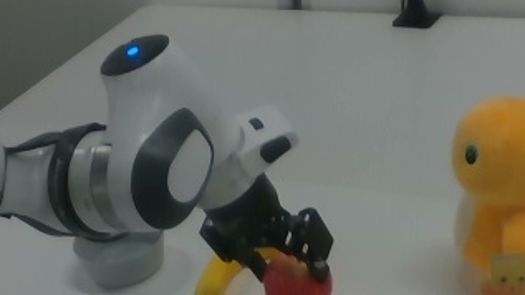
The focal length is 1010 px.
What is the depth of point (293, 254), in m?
1.074
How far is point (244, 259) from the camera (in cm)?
112.3
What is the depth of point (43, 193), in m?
0.912
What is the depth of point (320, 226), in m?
1.058
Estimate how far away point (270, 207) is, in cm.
103.5
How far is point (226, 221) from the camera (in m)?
1.025
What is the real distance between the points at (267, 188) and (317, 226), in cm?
6.9
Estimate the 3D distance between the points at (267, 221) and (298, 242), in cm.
5.9
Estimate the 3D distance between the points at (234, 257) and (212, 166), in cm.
19.6
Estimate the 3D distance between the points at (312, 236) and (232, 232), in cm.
8.3
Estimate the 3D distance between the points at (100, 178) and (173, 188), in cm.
6.4
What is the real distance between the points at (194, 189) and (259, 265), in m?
0.268
